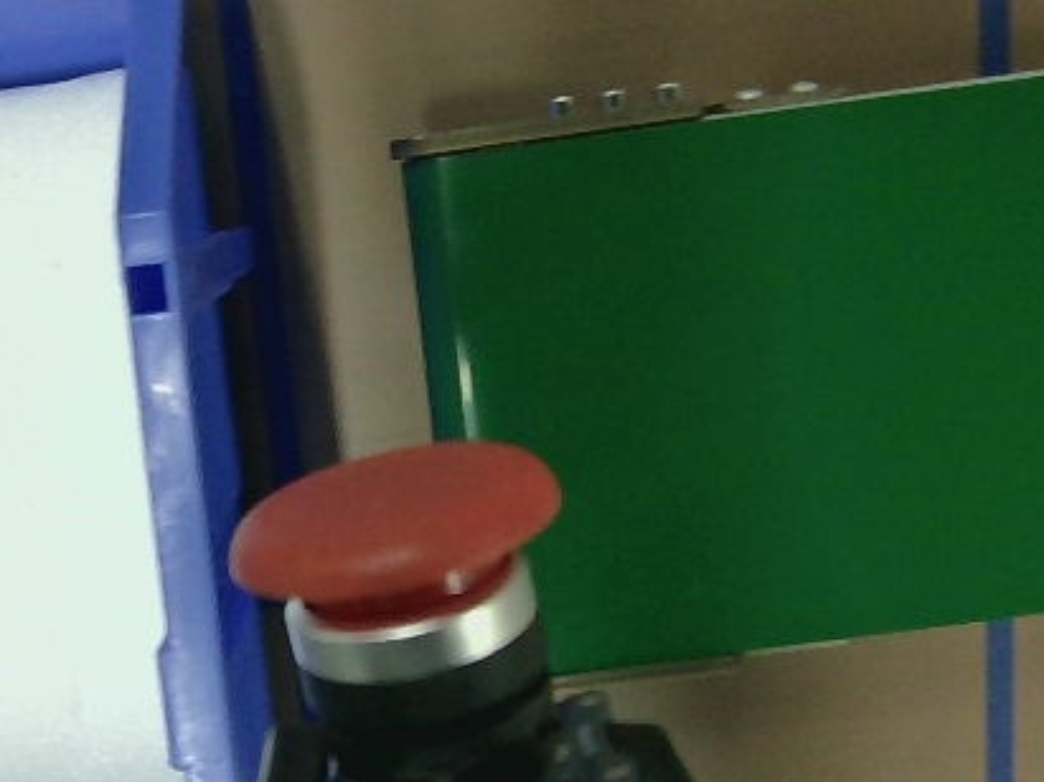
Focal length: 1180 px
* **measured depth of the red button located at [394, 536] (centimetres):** 13
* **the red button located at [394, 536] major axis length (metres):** 0.04
